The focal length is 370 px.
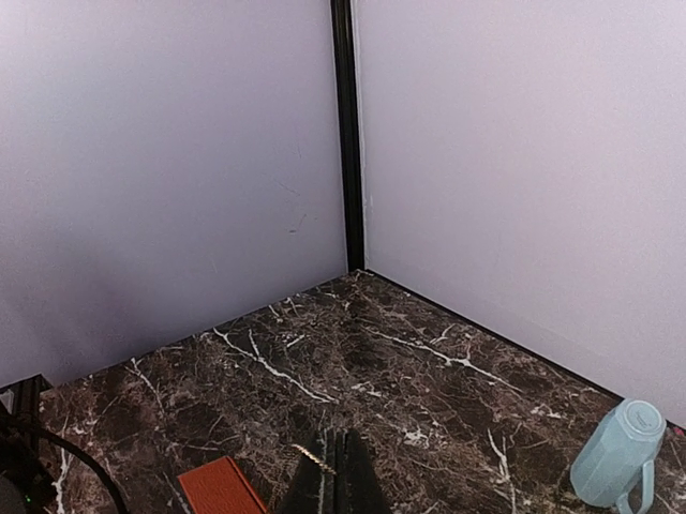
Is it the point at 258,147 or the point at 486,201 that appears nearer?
the point at 486,201

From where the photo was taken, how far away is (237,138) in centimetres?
62.6

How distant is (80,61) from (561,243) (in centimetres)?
77.2

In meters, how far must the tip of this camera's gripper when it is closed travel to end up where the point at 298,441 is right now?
0.36

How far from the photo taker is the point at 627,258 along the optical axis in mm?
375

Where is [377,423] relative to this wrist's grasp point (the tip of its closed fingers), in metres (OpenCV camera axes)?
(0.056, 0.157, 0.336)

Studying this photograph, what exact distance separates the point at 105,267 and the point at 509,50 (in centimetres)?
72.2

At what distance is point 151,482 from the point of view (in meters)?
0.34

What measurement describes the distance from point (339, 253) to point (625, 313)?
2.000ft

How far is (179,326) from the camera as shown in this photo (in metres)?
0.66

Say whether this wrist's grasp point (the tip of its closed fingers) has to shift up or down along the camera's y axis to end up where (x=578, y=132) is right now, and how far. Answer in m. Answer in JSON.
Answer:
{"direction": "up", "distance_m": 0.216}

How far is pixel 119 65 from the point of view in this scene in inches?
18.10

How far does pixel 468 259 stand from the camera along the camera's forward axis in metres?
0.61

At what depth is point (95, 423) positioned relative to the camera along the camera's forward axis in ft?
1.38

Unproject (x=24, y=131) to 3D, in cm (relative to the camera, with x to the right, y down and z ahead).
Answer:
(-47.2, -19.4, 40.0)

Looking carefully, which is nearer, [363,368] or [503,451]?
[503,451]

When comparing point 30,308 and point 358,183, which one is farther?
point 358,183

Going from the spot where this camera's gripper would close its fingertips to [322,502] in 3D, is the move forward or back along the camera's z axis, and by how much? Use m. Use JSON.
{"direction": "back", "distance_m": 0.032}

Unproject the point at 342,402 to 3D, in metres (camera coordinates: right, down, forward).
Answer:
(0.013, 0.194, 0.468)

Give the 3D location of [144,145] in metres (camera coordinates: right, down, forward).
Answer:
(-0.309, -0.185, 0.529)

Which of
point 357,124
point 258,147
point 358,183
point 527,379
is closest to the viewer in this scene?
point 527,379

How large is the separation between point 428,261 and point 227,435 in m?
0.47

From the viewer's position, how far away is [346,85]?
700 mm

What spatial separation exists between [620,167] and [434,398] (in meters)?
0.39

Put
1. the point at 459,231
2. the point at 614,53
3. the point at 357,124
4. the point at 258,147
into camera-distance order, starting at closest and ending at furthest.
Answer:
the point at 614,53 < the point at 459,231 < the point at 258,147 < the point at 357,124

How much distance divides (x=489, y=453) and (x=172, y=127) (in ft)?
2.17

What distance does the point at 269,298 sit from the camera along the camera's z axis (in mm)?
773
